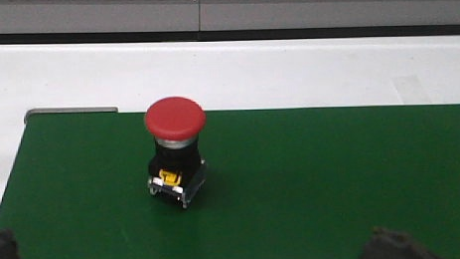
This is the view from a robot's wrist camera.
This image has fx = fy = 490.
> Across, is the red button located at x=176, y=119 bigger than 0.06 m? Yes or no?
No.
